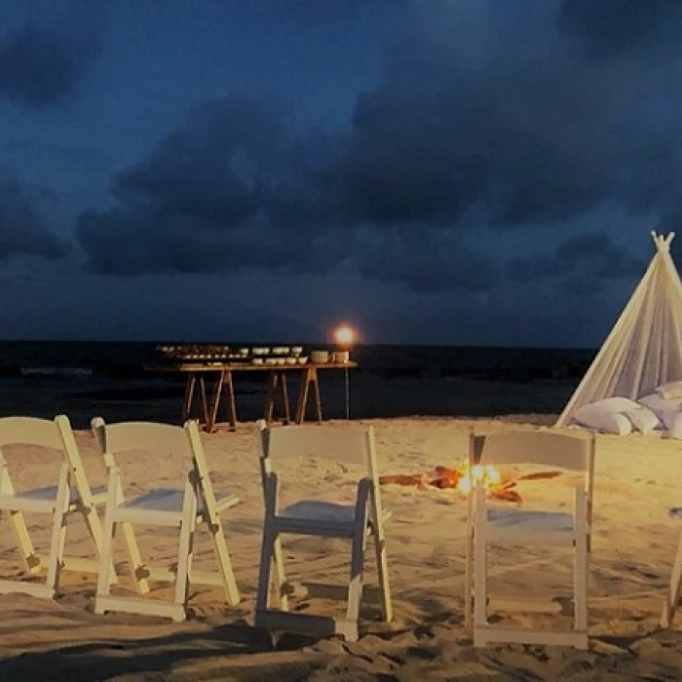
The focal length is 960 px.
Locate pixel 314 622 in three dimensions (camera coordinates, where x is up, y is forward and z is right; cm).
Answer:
(-100, 341, -10)

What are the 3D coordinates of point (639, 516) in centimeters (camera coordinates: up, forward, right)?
(-109, 589, 184)

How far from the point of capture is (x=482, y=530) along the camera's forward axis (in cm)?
338

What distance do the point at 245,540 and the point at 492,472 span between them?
2.21 meters

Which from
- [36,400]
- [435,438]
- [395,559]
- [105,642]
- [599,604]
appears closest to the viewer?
[105,642]

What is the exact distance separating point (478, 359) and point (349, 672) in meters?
53.4

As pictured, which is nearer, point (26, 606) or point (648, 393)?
point (26, 606)

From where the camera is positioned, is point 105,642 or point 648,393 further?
point 648,393

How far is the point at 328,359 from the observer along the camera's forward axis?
1090 centimetres

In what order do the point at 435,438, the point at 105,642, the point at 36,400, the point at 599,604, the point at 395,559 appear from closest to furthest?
the point at 105,642, the point at 599,604, the point at 395,559, the point at 435,438, the point at 36,400

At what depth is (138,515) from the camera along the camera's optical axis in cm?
362

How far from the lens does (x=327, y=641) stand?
3.34m

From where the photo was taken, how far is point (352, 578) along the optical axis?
342cm

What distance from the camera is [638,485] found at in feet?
23.0

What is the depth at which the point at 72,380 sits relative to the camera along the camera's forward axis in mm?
28234

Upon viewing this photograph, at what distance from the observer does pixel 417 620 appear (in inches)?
145

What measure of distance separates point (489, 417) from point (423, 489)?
7896 millimetres

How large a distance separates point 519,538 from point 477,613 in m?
0.30

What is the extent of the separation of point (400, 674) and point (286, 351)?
8.33 meters

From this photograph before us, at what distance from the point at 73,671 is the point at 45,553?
1.92 m

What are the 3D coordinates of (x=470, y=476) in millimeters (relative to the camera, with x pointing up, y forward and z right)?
(-499, 3506, 474)

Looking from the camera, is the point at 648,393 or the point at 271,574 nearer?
the point at 271,574

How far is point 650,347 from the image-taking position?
34.3 ft
